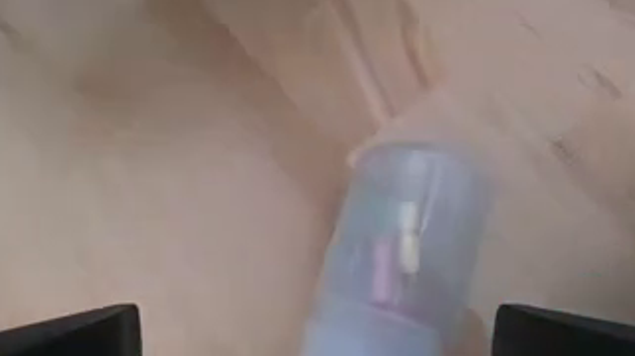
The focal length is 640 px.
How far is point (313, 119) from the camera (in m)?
0.180
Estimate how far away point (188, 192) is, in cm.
17.7
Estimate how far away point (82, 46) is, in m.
0.188
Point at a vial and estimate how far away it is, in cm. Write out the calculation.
Position in the image: (398, 283)
Endpoints: (325, 260), (466, 300)
Span in pixels = √((466 - 325)² + (300 - 260)²) = 147 px
Physical span ≈ 3.8 cm
Distance from the camera = focal length × physical span / span in pixels = 640 × 3.8 / 147 = 16.5 cm
